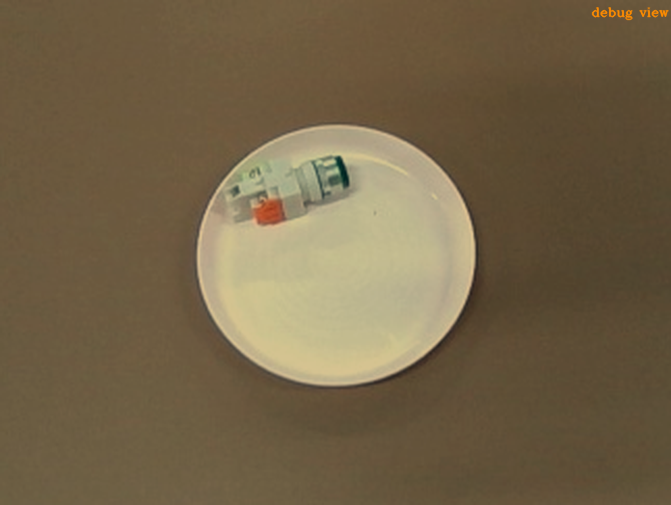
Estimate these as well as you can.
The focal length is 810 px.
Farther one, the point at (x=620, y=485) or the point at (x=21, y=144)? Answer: The point at (x=21, y=144)
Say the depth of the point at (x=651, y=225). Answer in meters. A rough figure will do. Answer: 0.55 meters
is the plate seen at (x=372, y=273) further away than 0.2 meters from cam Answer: Yes
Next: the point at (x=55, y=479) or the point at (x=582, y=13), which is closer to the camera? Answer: The point at (x=55, y=479)
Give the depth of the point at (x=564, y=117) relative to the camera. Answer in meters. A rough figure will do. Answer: 0.58 meters
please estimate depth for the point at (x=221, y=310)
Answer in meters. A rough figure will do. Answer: 0.53 meters
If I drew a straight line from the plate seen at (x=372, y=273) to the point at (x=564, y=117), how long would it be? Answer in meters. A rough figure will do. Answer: 0.18 meters
